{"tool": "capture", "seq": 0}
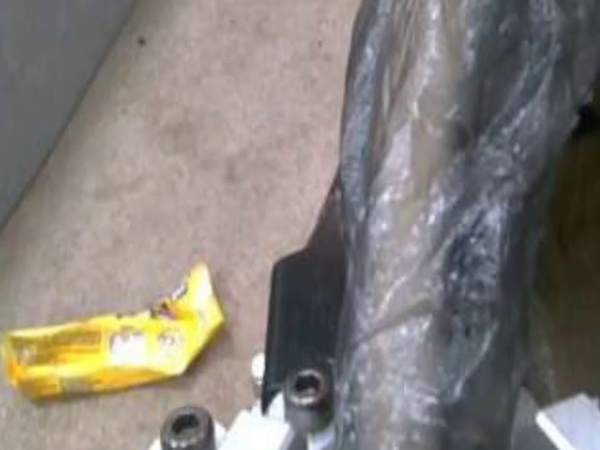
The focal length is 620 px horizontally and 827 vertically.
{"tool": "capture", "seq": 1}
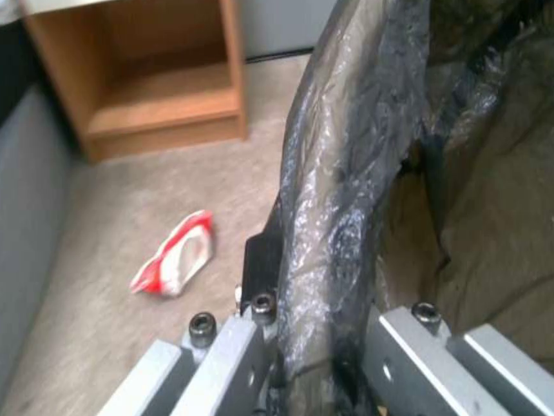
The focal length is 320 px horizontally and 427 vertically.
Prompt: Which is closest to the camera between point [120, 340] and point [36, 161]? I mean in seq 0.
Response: point [120, 340]

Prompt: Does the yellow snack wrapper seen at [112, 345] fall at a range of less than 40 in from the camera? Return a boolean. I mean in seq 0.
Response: true

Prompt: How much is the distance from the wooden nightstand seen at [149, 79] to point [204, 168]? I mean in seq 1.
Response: 12.2 in

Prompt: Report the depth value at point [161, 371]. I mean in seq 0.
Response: 22.4 in

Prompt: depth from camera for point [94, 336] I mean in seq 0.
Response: 22.4 in

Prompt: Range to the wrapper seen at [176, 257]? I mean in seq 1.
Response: 21.2 in

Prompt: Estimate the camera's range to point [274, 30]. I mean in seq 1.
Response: 39.0 in

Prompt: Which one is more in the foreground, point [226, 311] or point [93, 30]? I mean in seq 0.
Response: point [226, 311]

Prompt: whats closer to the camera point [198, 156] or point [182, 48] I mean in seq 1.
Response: point [198, 156]

